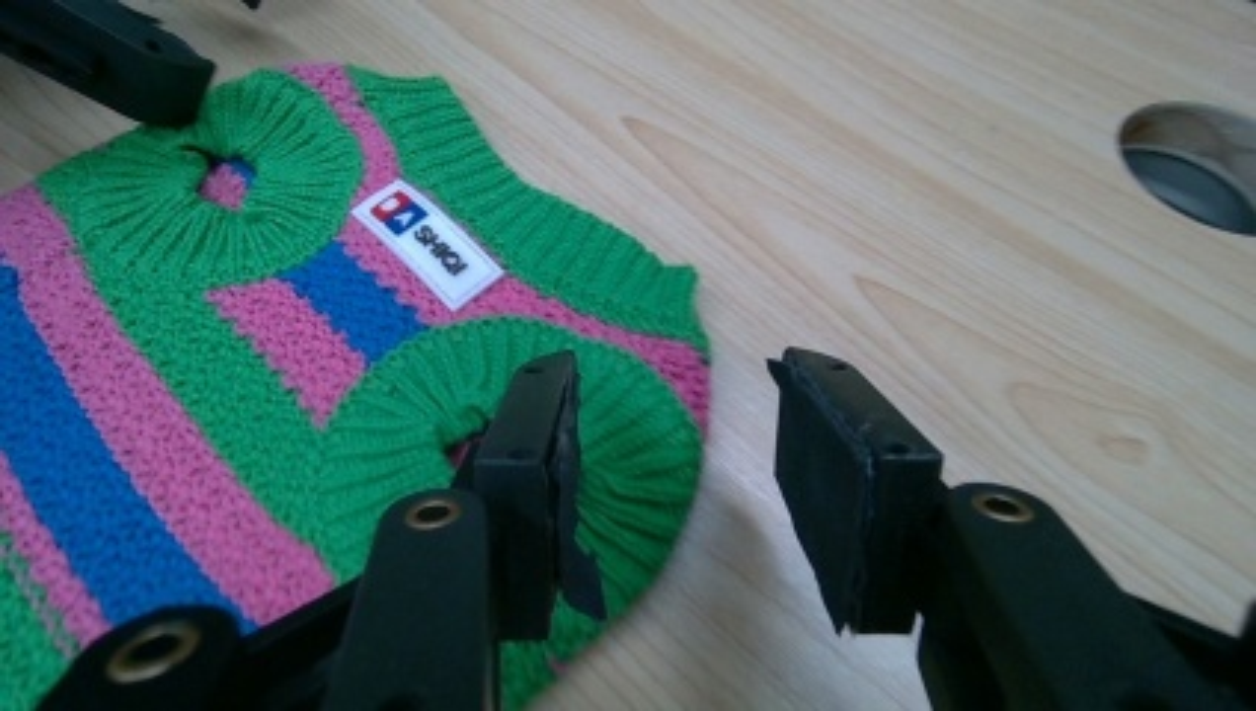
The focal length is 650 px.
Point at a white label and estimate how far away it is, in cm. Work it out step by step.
Position in the image: (404, 217)
Opposite edges: (406, 265), (449, 220)
Size in the image = sqrt((449 - 406)^2 + (265 - 220)^2) = 62 px
True size ≈ 1.4 cm
Depth = focal length * true size / size in the image = 650 * 1.4 / 62 = 14.7 cm
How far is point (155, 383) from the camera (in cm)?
12.6
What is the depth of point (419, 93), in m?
0.169
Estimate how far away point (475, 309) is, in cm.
13.5
